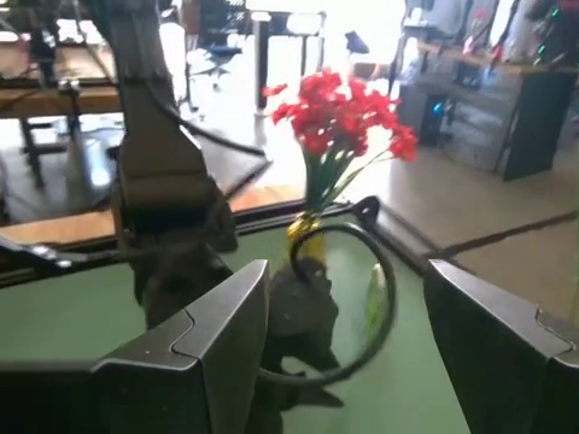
1. How far away from the viewer does the surface at (110, 327) sit?
A. 0.5m
B. 1.5m
C. 0.9m
D. 0.3m
A
2. How distant is the surface at (74, 89) from the surface at (110, 327)?
A. 2.1m
B. 6.3m
C. 1.2m
D. 3.6m
C
3. Please tell me the depth of the surface at (574, 177) as seen from the camera.
A. 3.2m
B. 6.4m
A
4. Of the surface at (74, 89) and the surface at (524, 389), which has the smaller depth?
A. the surface at (524, 389)
B. the surface at (74, 89)
A
5. farther from camera: the surface at (520, 239) or the surface at (380, 64)?
A. the surface at (380, 64)
B. the surface at (520, 239)
A
6. Can you tell if the surface at (239, 340) is more than 0.16m away from the camera?
A. Yes
B. No
B
7. Now find how far the surface at (239, 340) is from the surface at (520, 239).
A. 3.8m
B. 2.7m
C. 5.4m
D. 7.7m
B
8. In three-dimensional space, how far apart are the surface at (574, 177) and the surface at (524, 389)?
A. 1.8m
B. 3.9m
B
